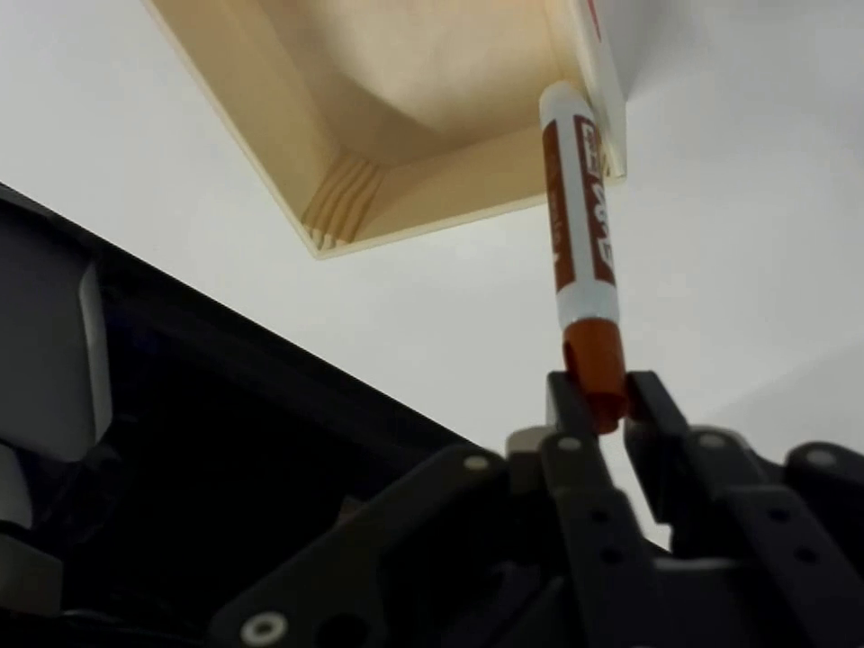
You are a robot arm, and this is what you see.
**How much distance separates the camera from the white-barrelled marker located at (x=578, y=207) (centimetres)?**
Close to 19.0 cm.

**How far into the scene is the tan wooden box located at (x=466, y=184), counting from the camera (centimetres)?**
About 26.7 cm.

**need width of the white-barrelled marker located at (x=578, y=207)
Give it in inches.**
That'd be about 0.6 in.

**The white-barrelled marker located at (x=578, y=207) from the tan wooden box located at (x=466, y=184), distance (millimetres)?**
I get 88 mm.

